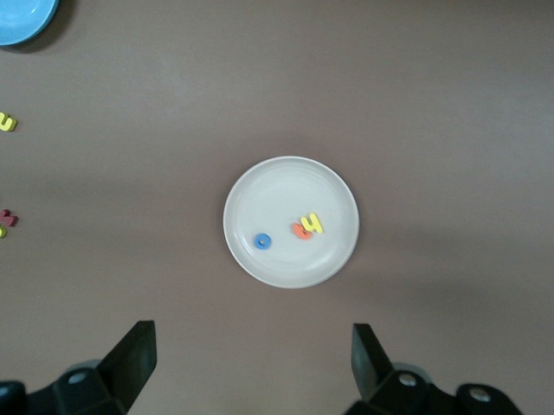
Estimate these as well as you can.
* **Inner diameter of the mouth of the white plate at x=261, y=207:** 190 millimeters
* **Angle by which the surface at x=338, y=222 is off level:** 17 degrees
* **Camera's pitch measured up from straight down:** 12 degrees
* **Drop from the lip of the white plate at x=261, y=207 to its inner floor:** 19 millimeters
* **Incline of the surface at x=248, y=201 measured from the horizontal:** 14 degrees
